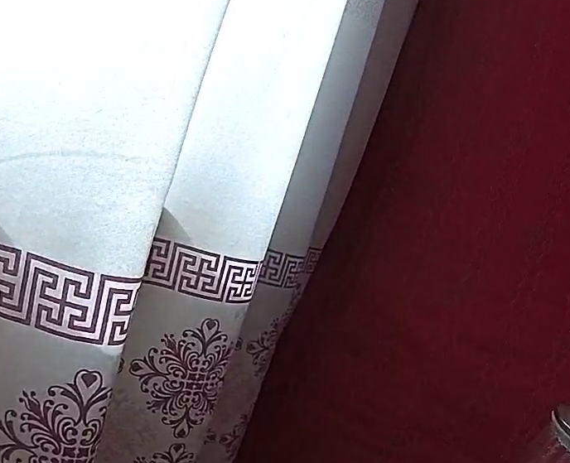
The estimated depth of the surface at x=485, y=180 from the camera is 91.6 centimeters.
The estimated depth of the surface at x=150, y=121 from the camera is 32.0 centimeters.
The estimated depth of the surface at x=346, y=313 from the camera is 93.9 centimeters.
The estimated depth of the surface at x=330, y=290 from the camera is 96.0 centimeters.
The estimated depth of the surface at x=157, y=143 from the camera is 32.4 centimeters.
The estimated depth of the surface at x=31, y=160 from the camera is 29.6 centimeters.
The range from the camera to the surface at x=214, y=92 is 49.9 centimeters.
